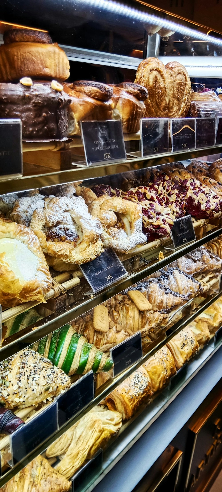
Operator: Now find how far the black price tag @ (33, 433) is from the green pandan croissant @ (72, 352). I need it in cm. No need to be exact. Answer in a sentence.
Robot: I'd say 14 centimetres.
Operator: Which of the black price tag @ (33, 433) and the green pandan croissant @ (72, 352) is the camera farther from? Tell me briefly.
Robot: Farther: the green pandan croissant
Operator: does the spot at (42, 90) sit closer to the lens than the spot at (158, 70) does
Robot: Yes
Operator: Which sits further from the lens, the spot at (177, 78) or the spot at (30, 248)? Answer in a sentence.
Robot: I think the spot at (177, 78).
Operator: Taking depth into account, what's the distance between the spot at (177, 78) and the spot at (158, 70) in cm? No need to be exact. Answer in a sentence.
Robot: My estimate is 7 centimetres.
